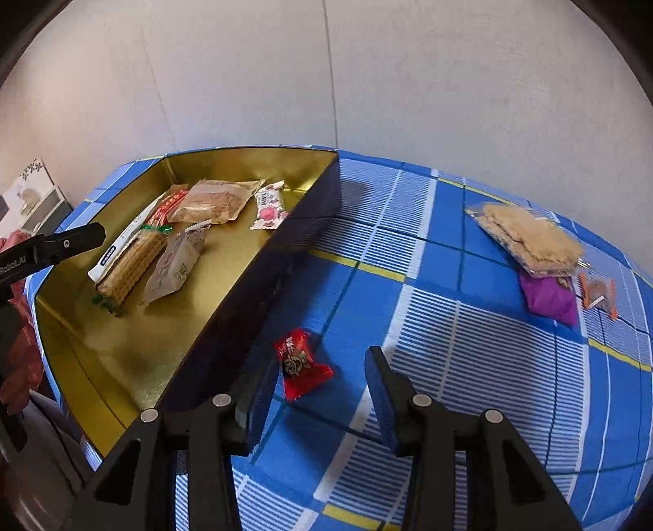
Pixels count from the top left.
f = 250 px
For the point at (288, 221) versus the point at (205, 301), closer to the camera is the point at (288, 221).
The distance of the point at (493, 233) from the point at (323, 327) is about 162 mm.
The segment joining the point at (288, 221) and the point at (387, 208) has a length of 119 mm.
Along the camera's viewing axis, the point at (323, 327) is 156 mm out.
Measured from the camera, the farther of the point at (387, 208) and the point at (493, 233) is the point at (387, 208).
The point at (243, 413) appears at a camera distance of 70 mm.
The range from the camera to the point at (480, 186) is 240 mm.
